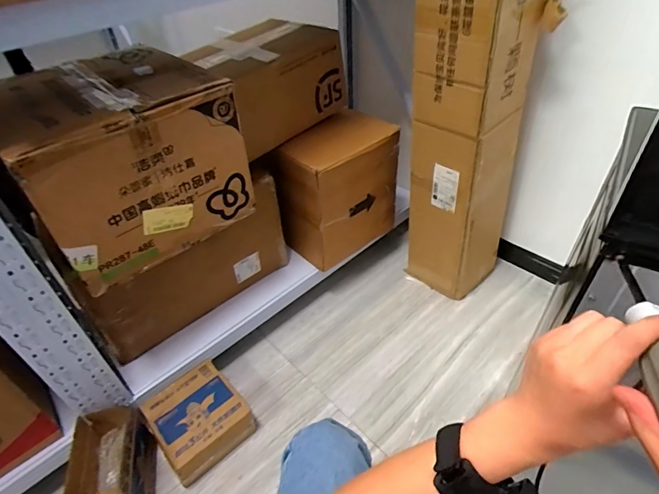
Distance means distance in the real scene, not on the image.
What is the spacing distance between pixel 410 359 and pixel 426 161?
572 mm

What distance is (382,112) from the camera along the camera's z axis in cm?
167.6

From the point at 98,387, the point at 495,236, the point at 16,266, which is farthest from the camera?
the point at 495,236

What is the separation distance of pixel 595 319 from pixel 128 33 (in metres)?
2.624

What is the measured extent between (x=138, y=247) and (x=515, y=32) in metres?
0.908

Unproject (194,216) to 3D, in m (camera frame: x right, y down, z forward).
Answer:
(-0.287, -0.065, 0.853)

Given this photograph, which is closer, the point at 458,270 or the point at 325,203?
the point at 325,203

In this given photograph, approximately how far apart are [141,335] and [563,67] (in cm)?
133.6

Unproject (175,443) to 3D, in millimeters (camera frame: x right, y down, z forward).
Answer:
(-360, 459, 930)

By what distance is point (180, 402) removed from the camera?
39.78 inches

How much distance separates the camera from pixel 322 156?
1.073m

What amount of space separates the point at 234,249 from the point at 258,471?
0.574m

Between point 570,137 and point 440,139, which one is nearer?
point 440,139

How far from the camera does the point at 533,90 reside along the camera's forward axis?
1155mm

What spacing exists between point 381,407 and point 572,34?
1.088m

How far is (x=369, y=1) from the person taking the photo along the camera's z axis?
4.485 feet

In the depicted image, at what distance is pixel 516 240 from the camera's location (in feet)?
4.460

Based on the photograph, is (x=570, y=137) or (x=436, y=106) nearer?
(x=436, y=106)

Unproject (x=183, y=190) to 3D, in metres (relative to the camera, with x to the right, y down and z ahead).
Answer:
(-0.295, -0.114, 0.809)

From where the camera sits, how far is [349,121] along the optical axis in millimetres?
1234

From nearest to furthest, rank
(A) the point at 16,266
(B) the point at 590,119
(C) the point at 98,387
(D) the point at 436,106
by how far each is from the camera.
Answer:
1. (A) the point at 16,266
2. (C) the point at 98,387
3. (D) the point at 436,106
4. (B) the point at 590,119

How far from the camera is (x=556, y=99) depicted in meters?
1.157

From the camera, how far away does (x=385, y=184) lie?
4.162 feet
